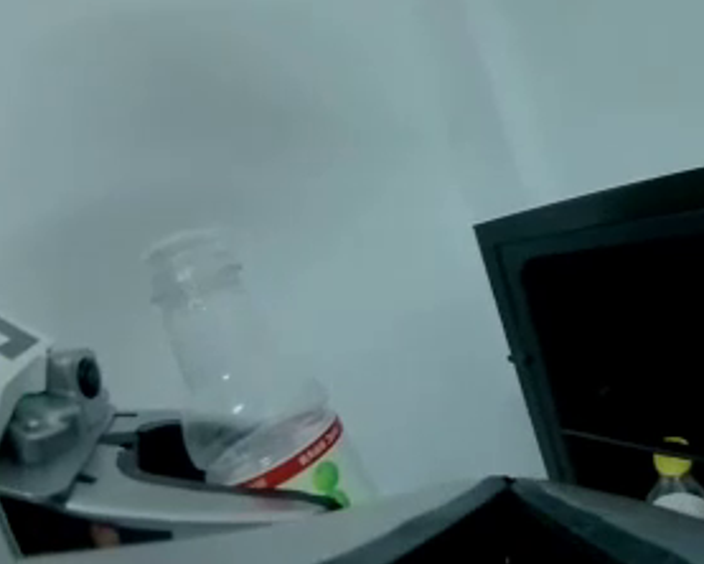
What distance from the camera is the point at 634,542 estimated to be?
0.050m

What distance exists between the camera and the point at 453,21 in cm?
58.9

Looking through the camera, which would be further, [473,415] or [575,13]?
[473,415]

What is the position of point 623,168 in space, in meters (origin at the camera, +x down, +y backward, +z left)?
(-0.175, -0.446, -0.377)

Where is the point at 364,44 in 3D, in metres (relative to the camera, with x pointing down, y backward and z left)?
(-0.416, -0.645, 0.004)

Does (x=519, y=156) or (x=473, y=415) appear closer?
(x=519, y=156)

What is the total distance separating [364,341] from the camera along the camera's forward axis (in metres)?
0.611

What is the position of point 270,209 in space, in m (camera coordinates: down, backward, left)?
(-0.102, -0.583, 0.119)

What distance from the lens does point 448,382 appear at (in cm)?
64.9

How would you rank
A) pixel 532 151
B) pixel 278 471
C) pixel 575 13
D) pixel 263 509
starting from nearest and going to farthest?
1. pixel 263 509
2. pixel 278 471
3. pixel 575 13
4. pixel 532 151

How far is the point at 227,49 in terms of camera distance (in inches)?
22.32

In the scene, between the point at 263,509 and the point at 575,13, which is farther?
the point at 575,13

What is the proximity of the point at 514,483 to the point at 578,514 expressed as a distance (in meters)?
0.024

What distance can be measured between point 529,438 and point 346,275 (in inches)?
19.55

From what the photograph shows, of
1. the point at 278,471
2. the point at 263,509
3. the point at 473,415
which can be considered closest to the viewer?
the point at 263,509

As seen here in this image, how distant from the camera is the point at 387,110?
652 mm

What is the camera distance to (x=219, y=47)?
1.849ft

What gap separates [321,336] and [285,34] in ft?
1.567

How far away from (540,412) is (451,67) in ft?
1.982

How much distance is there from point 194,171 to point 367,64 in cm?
33.5

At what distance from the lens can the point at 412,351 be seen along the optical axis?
63.3 centimetres

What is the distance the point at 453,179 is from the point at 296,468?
633 mm

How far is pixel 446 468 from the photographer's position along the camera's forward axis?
63.0cm
